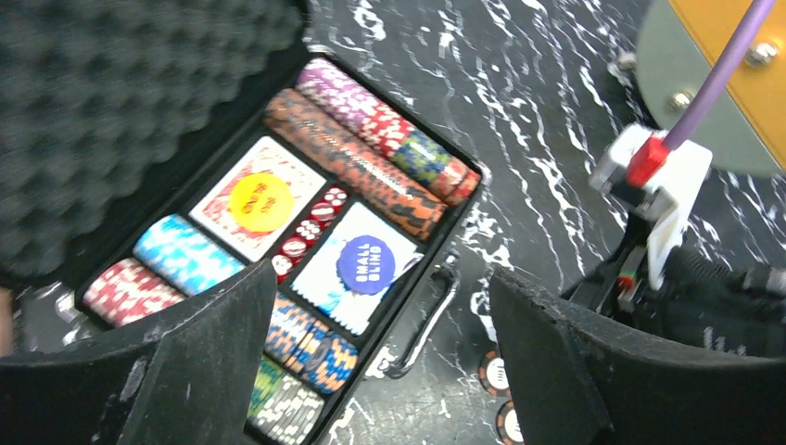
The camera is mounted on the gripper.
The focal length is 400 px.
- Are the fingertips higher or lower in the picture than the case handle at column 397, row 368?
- higher
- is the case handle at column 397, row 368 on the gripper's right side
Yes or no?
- yes
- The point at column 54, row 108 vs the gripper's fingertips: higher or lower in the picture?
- higher
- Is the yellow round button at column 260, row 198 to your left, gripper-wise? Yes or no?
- yes
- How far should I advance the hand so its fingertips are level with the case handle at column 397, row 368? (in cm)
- about 3.9 cm
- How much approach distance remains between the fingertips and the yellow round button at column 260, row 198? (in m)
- about 0.138 m
